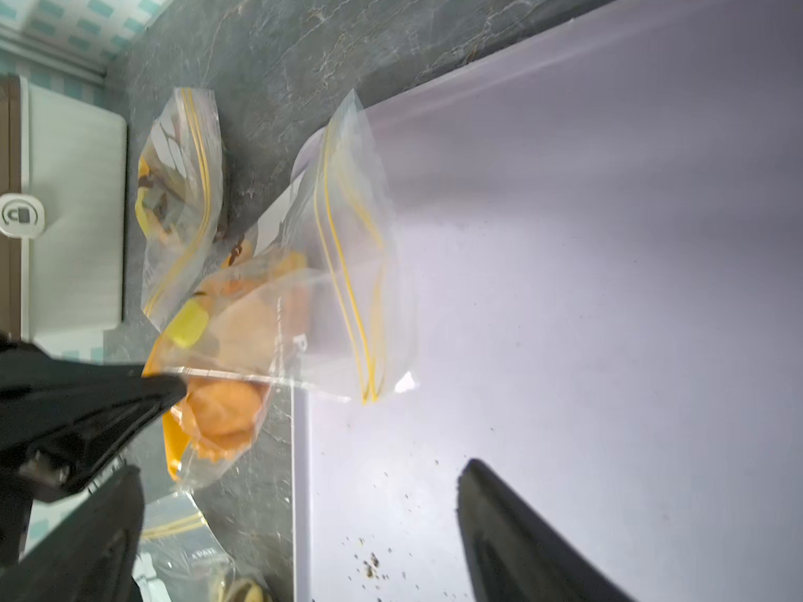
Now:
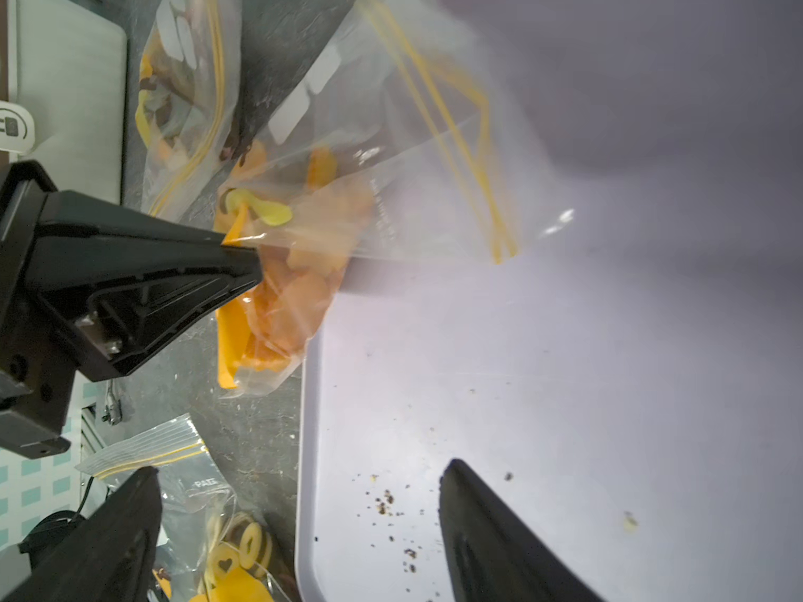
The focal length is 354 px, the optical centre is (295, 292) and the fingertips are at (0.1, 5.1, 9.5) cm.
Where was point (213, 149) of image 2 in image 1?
[204, 242]
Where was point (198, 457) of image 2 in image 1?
[198, 528]
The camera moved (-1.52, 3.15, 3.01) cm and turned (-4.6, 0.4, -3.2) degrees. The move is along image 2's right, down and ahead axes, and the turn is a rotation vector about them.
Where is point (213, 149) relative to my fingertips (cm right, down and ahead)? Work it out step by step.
Same point in image 1: (204, 242)
Lens distortion: small, but non-square pixels can throw off triangulation
Depth ≈ 24.7 cm
Right of the camera ≈ -5.7 cm
Down from the camera ≈ -9.3 cm
Offset = (right, down, depth) - fingertips = (-5.7, -9.3, 24.7) - (0.1, 5.1, 9.5) = (-5.8, -14.4, 15.2) cm
Between the fingers? no
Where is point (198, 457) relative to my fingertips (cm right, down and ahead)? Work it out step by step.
Same point in image 1: (198, 528)
Lens distortion: small, but non-square pixels can throw off triangulation
Depth ≈ 24.5 cm
Right of the camera ≈ -6.7 cm
Down from the camera ≈ 10.7 cm
Offset = (right, down, depth) - fingertips = (-6.7, 10.7, 24.5) - (0.1, 5.1, 9.5) = (-6.8, 5.6, 15.0) cm
Between the fingers? no
